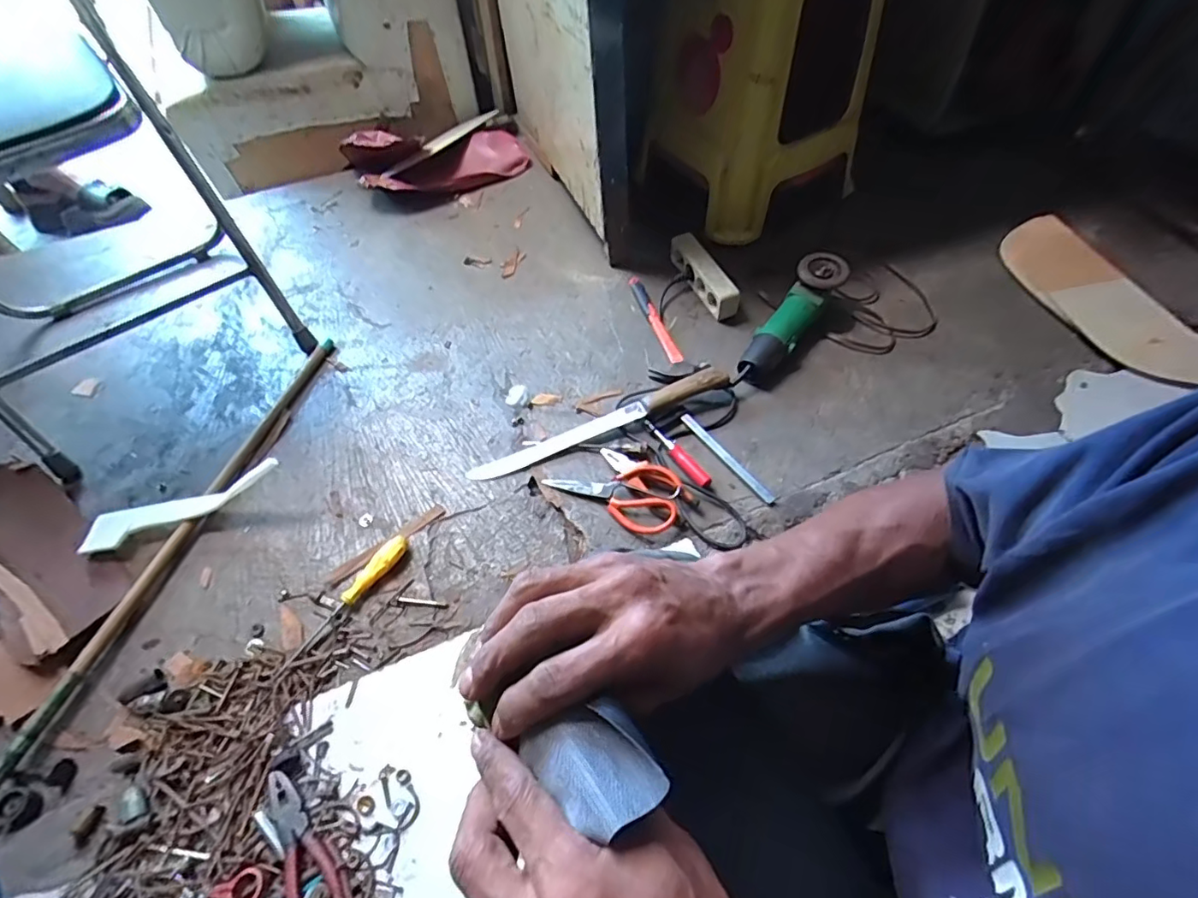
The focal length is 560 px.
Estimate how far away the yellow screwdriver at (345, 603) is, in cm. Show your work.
Edges: (408, 539), (280, 671)
Physical size across the view ≈ 24.4 cm
Apparent size = √((408 - 280)² + (671 - 539)²) = 184 px
Depth = focal length × physical size / apparent size = 560 × 24.4 / 184 = 74.3 cm
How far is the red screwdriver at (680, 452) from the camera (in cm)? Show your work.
Edges: (646, 421), (709, 487)
Physical size across the view ≈ 13.9 cm
Apparent size = √((709 - 646)² + (487 - 421)²) = 91 px
Depth = focal length × physical size / apparent size = 560 × 13.9 / 91 = 85.5 cm
